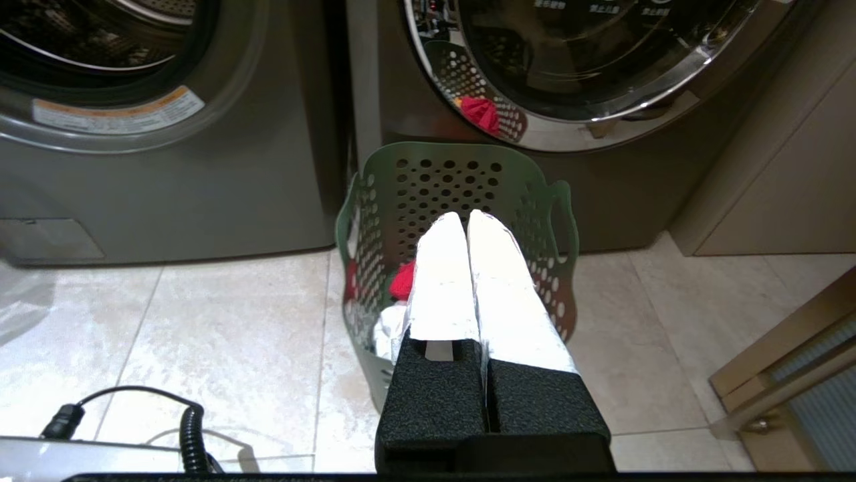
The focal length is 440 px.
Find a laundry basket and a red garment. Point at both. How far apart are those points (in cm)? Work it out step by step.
Laundry basket: at (423, 179), depth ≈ 74.0 cm
Red garment: at (477, 108), depth ≈ 65.1 cm
Gap across the image ≈ 12.5 cm
Depth gap = 74.0 − 65.1 = 8.9 cm
Total distance = √(gap across the image² + depth gap²) = √(12.5² + 8.9²) = 15.3 cm
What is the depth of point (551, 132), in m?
0.687
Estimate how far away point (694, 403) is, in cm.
76.3
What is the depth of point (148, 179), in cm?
71.4
